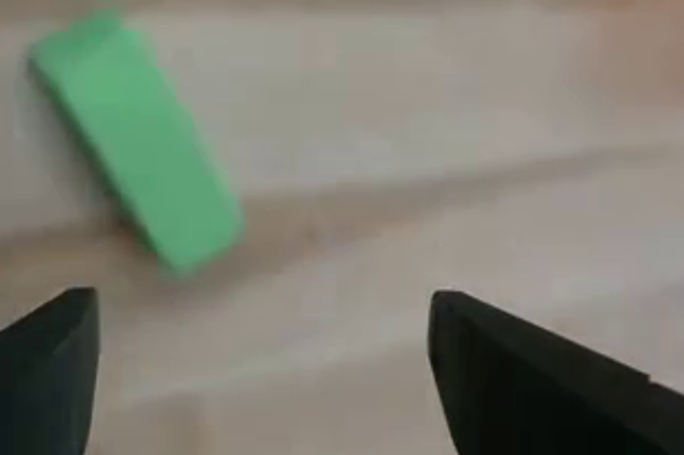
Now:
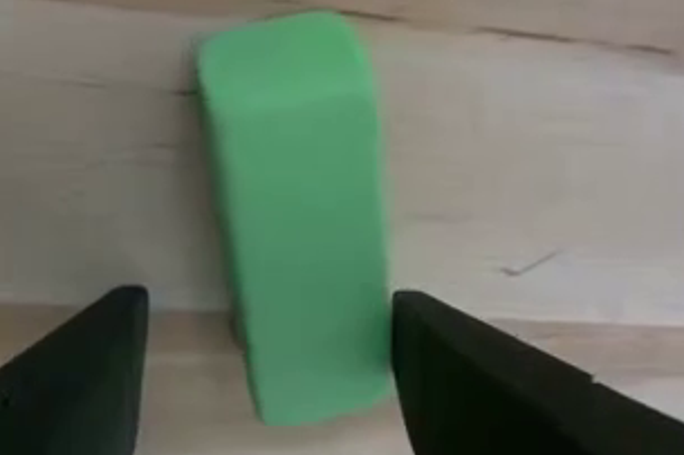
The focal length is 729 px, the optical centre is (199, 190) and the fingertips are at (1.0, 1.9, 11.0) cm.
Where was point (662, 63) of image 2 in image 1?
[315, 11]
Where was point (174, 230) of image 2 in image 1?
[50, 167]
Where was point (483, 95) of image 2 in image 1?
[213, 48]
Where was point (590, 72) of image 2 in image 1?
[274, 23]
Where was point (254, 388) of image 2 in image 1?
[156, 248]
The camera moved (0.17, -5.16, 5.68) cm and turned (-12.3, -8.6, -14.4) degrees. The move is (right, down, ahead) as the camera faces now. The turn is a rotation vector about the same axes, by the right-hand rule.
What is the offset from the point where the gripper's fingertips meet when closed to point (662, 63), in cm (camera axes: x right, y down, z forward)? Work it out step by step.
Match in image 1: (315, 11)
Lens distortion: small
With the camera's turn undone = (315, 11) rotated by (12.3, 8.6, 14.4) degrees = (512, -123)
Disparity in y = -123 - 63 = -186 px
Pixels from centre = -123 - 190 = -313 px
Depth = (focal length * move down - pixels from centre * move ahead) / disparity = (729 * (-5.16) - (-313) * 5.68) / (-186) = (-3761.64 - (-1777.84)) / (-186) = -1983.8 / (-186) = 10.7 cm
Right of the camera = (x - centre x) * depth / focal length = (662 - 199) * 10.7 / 729 = 6.8 cm
Down from the camera = (y - centre y) * depth / focal length = (63 - 190) * 10.7 / 729 = -1.9 cm
Offset = (right, down, depth) - fingertips = (6.8, -1.9, 10.7) - (1.0, 1.9, 11.0) = (5.8, -3.8, -0.3) cm
Between the fingers? no
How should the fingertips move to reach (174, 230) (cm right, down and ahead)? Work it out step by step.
Match in image 1: (50, 167)
Lens distortion: small
With the camera's turn undone = (50, 167) rotated by (12.3, 8.6, 14.4) degrees = (188, -14)
Disparity in y = -14 - 230 = -244 px
Pixels from centre = -14 - 190 = -204 px
Depth = (focal length * move down - pixels from centre * move ahead) / disparity = (729 * (-5.16) - (-204) * 5.68) / (-244) = (-3761.64 - (-1158.72)) / (-244) = -2602.92 / (-244) = 10.7 cm
Right of the camera = (x - centre x) * depth / focal length = (174 - 199) * 10.7 / 729 = -0.4 cm
Down from the camera = (y - centre y) * depth / focal length = (230 - 190) * 10.7 / 729 = 0.6 cm
Offset = (right, down, depth) - fingertips = (-0.4, 0.6, 10.7) - (1.0, 1.9, 11.0) = (-1.4, -1.3, -0.3) cm
Between the fingers? maybe
